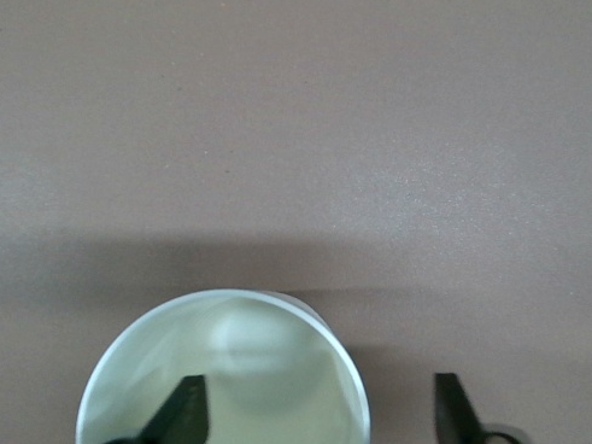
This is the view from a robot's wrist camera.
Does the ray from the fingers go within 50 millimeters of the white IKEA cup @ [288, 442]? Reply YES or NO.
YES
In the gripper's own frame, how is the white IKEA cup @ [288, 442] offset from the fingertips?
left: 13 millimeters, then down: 28 millimeters, then forward: 12 millimeters
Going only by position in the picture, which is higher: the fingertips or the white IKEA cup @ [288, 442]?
the fingertips
